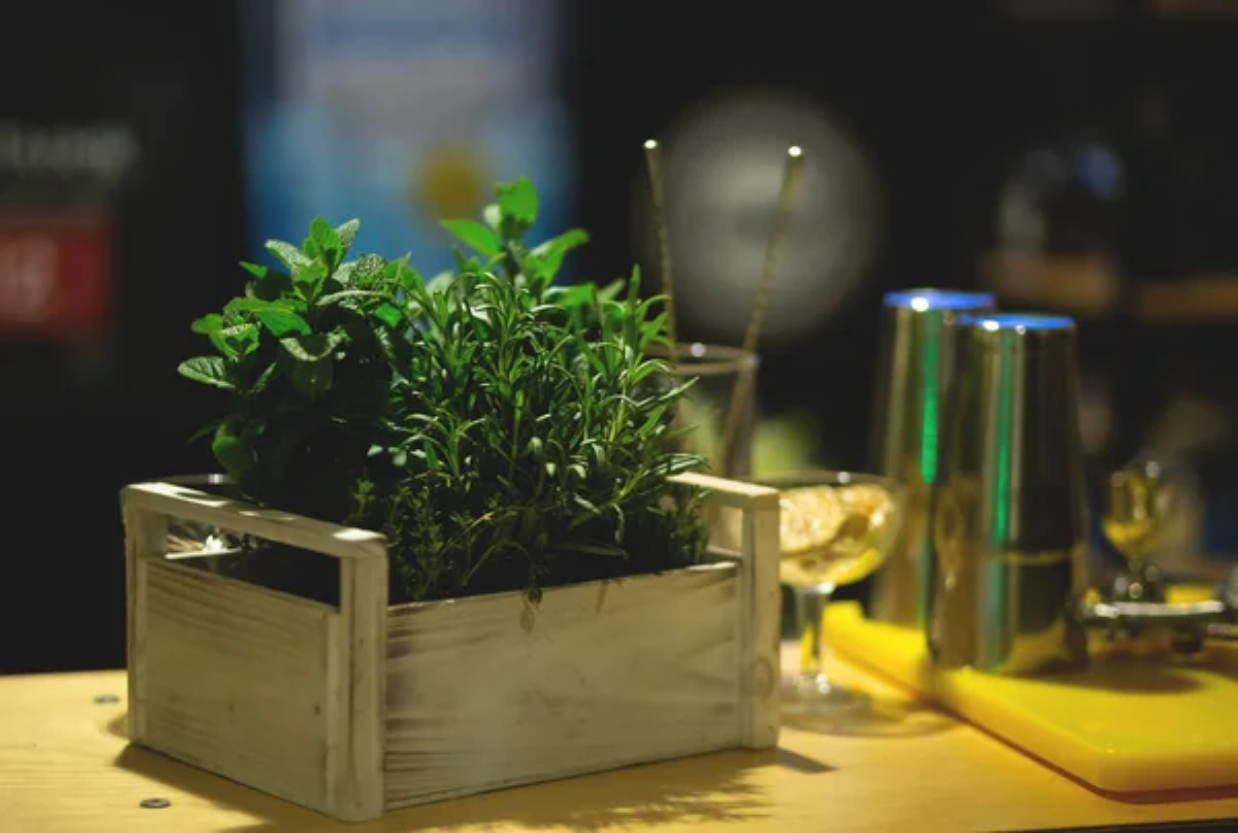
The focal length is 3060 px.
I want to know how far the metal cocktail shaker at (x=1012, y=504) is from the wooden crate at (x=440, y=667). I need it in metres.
Around 0.4 m.
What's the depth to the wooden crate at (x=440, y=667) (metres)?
Around 1.5 m.
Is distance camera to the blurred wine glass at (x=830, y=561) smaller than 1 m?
No.
